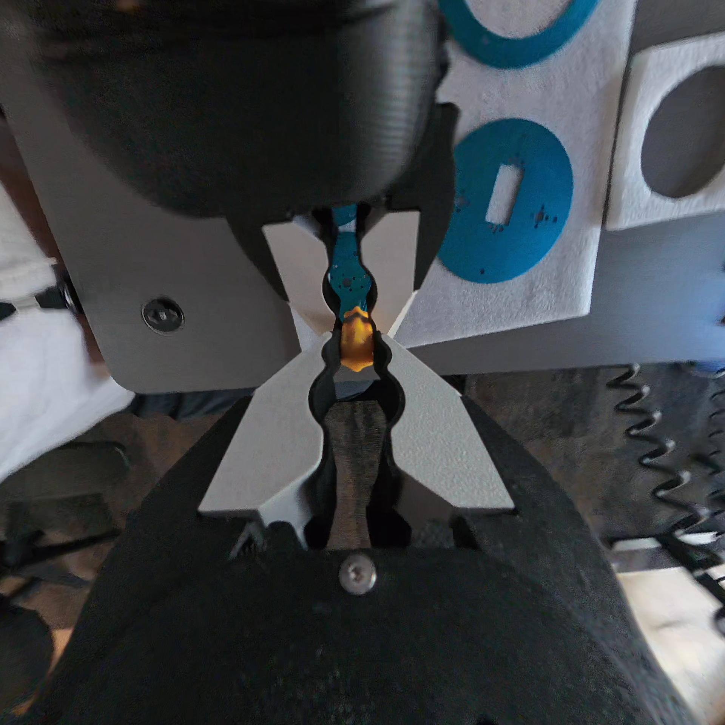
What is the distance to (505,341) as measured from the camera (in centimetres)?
30.5

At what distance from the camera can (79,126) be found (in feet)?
0.686

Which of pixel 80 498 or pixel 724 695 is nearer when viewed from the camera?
pixel 80 498

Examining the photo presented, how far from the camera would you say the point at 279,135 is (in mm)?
46

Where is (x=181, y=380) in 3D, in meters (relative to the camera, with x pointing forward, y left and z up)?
(0.294, 0.175, -0.018)

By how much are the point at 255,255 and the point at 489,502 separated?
0.132 m

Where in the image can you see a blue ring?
[510,47]

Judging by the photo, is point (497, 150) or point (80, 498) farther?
point (80, 498)

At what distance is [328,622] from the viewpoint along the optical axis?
4.5 centimetres

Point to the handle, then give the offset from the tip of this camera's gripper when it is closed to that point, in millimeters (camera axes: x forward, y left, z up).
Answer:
[356,339], offset (-17, 1, -3)

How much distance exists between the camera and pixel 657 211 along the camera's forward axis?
9.96 inches

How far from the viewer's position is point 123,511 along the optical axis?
127.1cm

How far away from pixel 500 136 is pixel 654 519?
210.9 cm

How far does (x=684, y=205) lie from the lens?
0.829ft

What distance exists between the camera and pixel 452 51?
209mm

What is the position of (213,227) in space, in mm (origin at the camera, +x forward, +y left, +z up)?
(242, 119, 108)

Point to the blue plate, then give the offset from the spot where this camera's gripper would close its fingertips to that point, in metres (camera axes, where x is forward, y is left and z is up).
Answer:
(347, 275), offset (0.108, 0.011, 0.062)

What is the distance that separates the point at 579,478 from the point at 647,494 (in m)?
0.399

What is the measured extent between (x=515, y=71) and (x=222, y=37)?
27.4cm

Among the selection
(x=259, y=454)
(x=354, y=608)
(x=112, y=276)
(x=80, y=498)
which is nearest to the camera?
(x=354, y=608)
